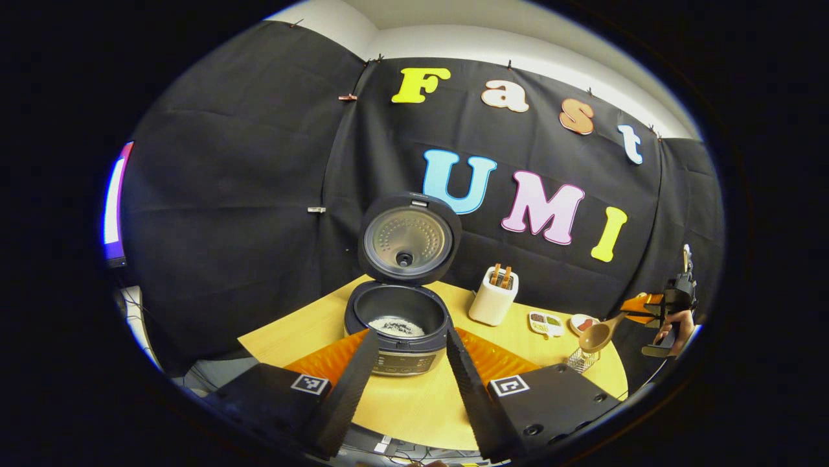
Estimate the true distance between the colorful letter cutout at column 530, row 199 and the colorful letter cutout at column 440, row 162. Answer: 451 millimeters
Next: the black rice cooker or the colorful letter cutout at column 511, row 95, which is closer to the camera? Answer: The black rice cooker
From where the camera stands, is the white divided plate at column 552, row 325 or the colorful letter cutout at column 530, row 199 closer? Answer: The white divided plate
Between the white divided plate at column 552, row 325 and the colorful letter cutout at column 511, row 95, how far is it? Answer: 1190 millimeters
